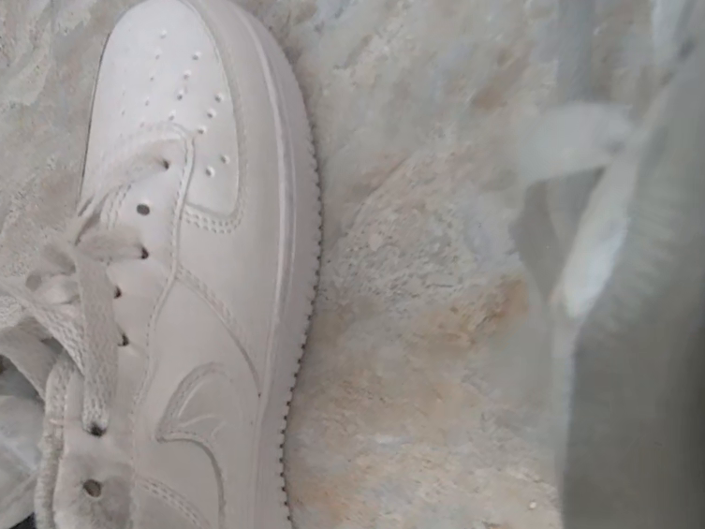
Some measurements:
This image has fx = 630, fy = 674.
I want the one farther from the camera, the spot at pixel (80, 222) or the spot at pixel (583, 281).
The spot at pixel (80, 222)
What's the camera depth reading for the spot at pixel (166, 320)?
0.181 m
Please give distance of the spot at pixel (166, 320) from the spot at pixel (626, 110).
0.129 m
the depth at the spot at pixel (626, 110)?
0.089 m
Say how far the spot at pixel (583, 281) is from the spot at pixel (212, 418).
0.118 m
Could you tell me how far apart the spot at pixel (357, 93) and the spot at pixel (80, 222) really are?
0.106 m
